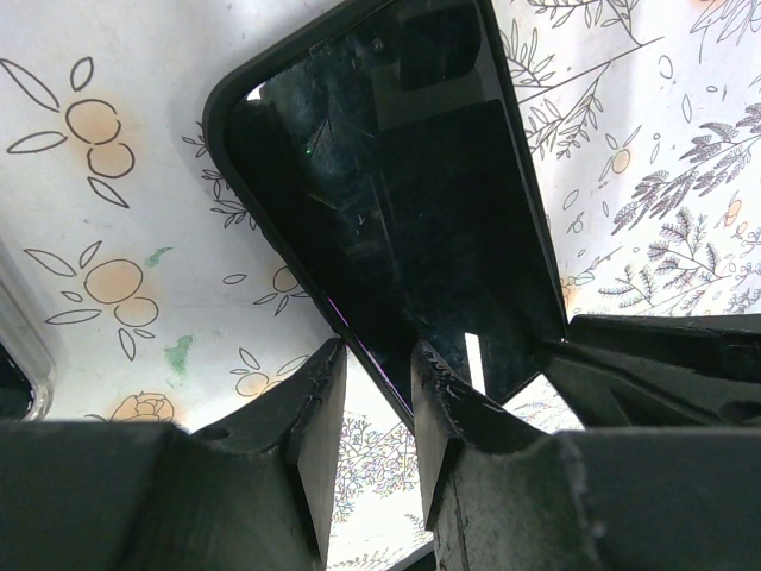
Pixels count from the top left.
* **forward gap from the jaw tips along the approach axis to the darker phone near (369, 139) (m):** 0.021
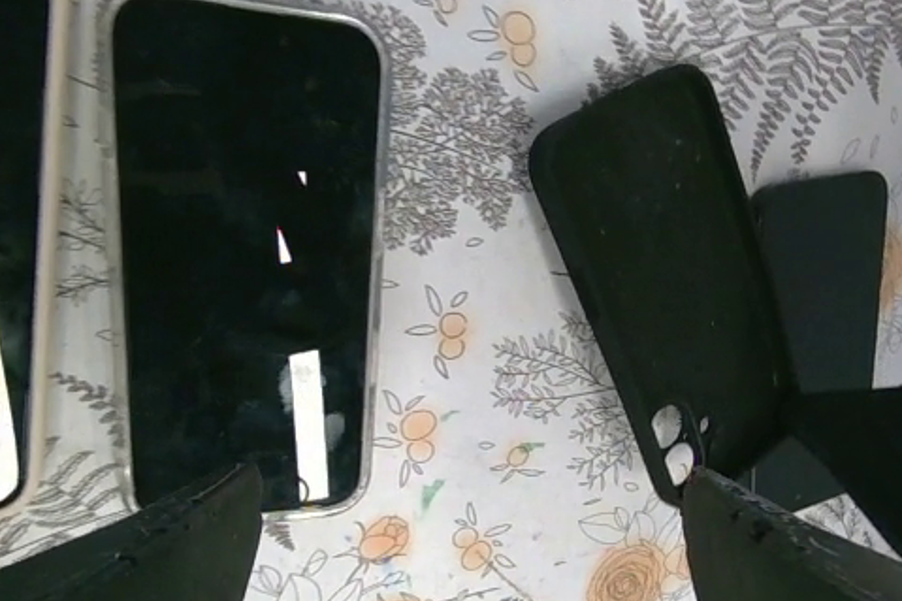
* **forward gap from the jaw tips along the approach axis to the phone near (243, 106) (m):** 0.101
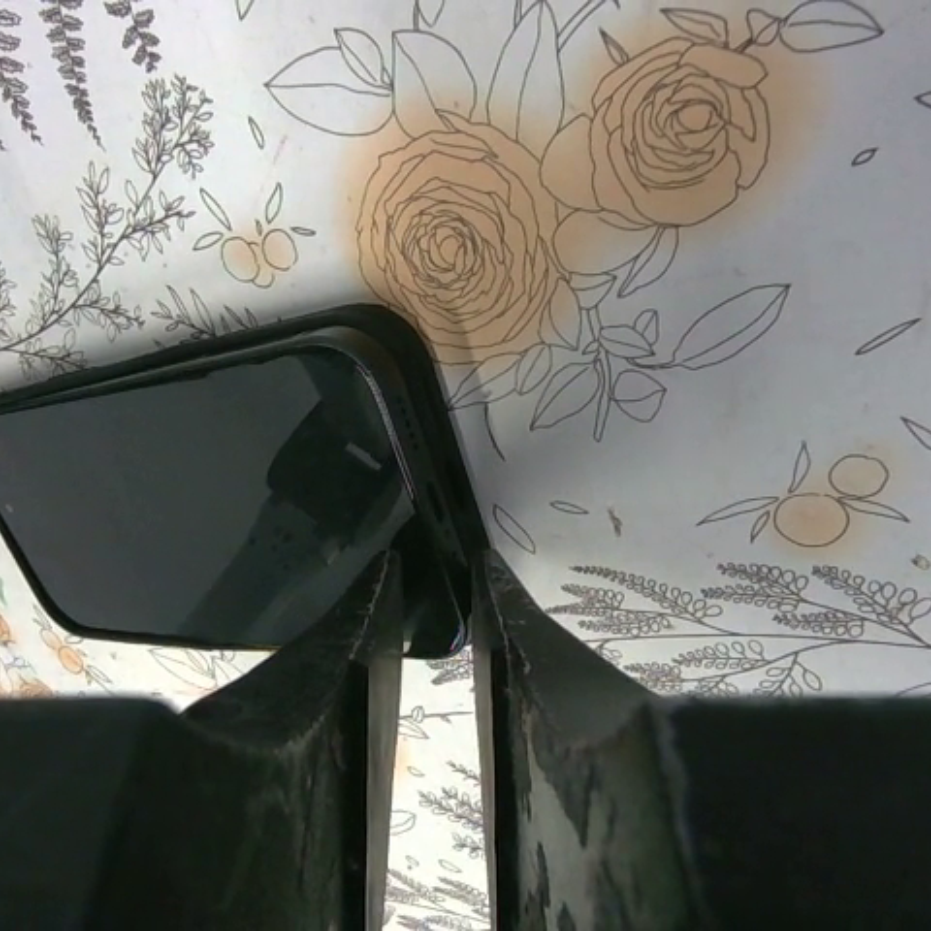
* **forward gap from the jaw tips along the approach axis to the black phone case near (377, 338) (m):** 0.026
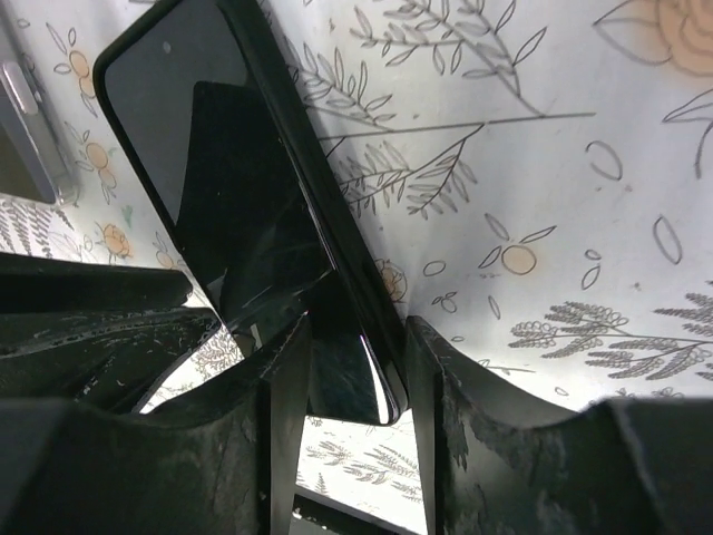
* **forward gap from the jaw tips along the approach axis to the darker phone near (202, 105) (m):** 0.043
